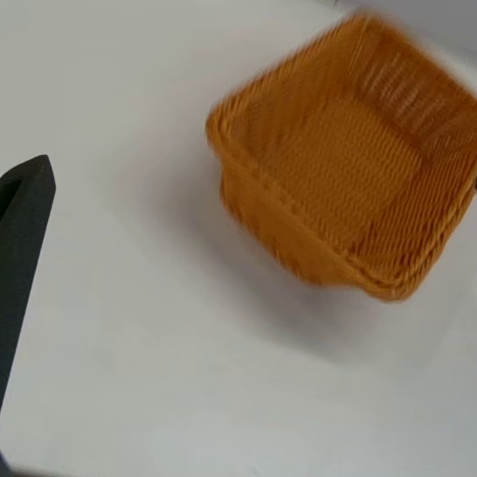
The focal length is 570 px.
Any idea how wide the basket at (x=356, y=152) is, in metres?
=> 0.196 m or so.
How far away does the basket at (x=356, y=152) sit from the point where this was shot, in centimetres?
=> Roughly 55.8 cm from the viewpoint.
